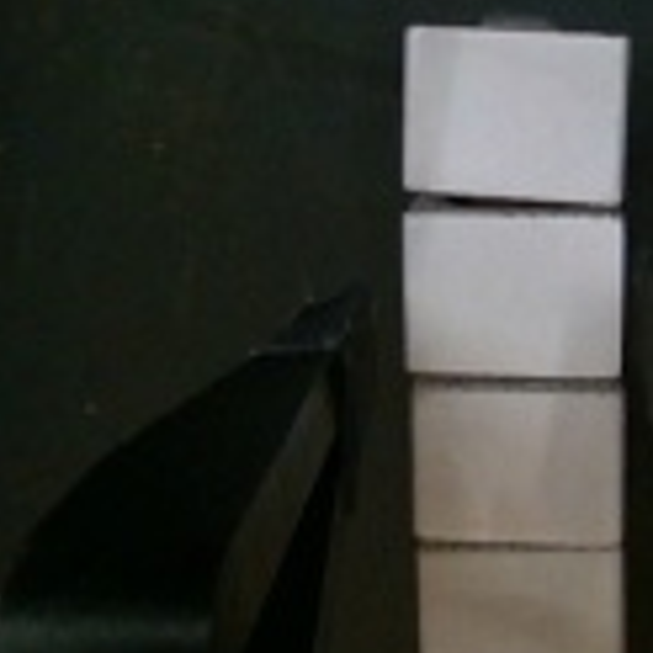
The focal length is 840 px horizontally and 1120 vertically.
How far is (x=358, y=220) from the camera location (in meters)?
0.19

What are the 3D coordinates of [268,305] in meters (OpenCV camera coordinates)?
(-0.013, -0.004, 0.199)

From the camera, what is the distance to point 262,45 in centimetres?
19.0

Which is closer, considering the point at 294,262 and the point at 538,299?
the point at 538,299

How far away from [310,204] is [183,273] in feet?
0.11

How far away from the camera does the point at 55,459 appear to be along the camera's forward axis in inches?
8.66

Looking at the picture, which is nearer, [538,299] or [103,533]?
[103,533]

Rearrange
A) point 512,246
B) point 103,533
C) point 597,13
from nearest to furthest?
1. point 103,533
2. point 512,246
3. point 597,13

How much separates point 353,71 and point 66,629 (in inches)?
5.01

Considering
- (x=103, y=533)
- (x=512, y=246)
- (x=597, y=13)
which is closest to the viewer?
(x=103, y=533)

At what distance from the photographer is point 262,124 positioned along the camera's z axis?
19.3 cm

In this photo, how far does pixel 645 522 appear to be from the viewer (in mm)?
184

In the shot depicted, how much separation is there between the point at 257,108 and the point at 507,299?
0.266 feet

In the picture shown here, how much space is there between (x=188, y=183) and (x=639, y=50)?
0.344 feet

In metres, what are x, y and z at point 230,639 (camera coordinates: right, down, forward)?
(-0.008, 0.021, 0.079)

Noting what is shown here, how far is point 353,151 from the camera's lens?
0.19 meters

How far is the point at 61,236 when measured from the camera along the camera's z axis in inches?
8.28

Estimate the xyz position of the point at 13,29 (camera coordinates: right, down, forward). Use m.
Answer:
(-0.073, -0.053, 0.205)

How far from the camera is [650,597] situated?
186mm

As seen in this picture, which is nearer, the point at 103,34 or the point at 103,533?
the point at 103,533

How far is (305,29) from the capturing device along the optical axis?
7.35 inches

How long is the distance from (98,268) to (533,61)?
12.0cm

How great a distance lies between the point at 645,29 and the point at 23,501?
0.17 meters
